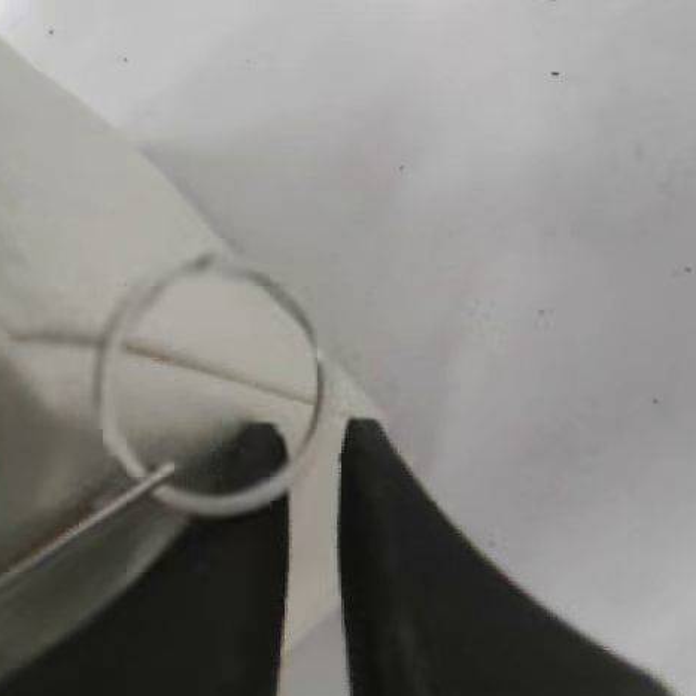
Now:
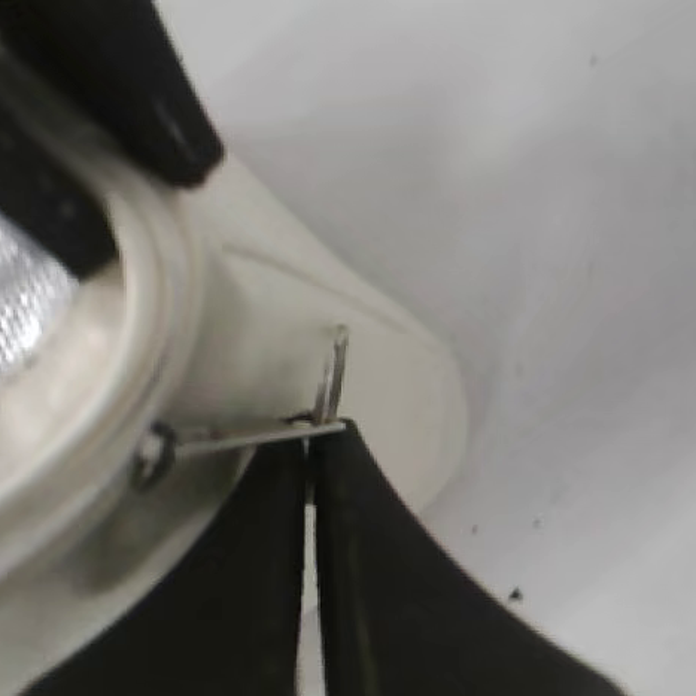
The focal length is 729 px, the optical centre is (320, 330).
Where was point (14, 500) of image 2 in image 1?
out of view
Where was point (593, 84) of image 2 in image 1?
[547, 137]
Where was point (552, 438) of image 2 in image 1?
[490, 531]
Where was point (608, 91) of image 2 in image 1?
[563, 146]
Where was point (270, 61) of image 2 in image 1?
[211, 97]
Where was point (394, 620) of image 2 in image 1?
on the gripper
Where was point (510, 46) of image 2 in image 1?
[461, 92]
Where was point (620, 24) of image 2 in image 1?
[578, 73]
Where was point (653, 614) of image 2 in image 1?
out of view
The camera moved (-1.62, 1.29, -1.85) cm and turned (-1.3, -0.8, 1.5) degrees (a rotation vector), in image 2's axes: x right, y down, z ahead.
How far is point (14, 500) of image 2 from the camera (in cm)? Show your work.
Match in image 1: out of view, so can't triangulate
Depth by eye ≈ 7.7 cm
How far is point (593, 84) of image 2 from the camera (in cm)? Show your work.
Match in image 1: (547, 137)
Lens distortion: small
Corrected for the turn = (547, 137) rotated by (1.3, 0.8, -1.5) degrees = (554, 112)
Disparity in x = 554 - 593 = -39 px
Pixels from centre = 554 - 320 = 234 px
Depth = (focal length · move right - pixels from centre · move ahead) / disparity = (729 · (-1.62) - 234 · (-1.85)) / (-39) = (-1180.98 - (-432.9)) / (-39) = -748.08 / (-39) = 19.2 cm
